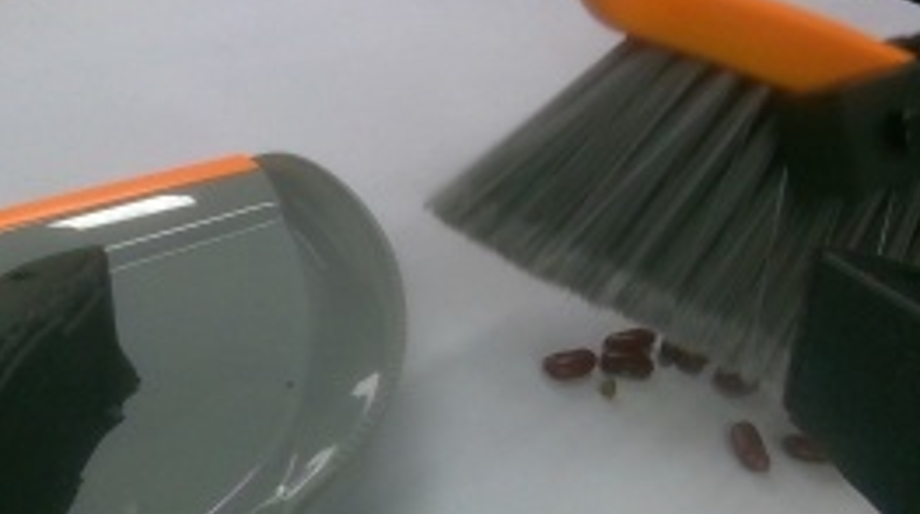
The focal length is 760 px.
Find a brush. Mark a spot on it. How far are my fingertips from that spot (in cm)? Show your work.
Where the fingertips would meet: at (439, 281), depth ≈ 11.4 cm
Brush: at (634, 197), depth ≈ 16.9 cm
Forward = object depth - fingertip depth = 16.9 - 11.4 = 5.5 cm
Right of the fingertips ≈ 4.8 cm
Down from the fingertips ≈ -1.5 cm
Straight-line distance = √(forward² + right² + down²) = √(5.5² + 4.8² + (-1.5)²) = 7.5 cm
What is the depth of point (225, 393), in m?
0.20
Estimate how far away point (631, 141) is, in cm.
16.9
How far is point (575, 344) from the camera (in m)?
0.23
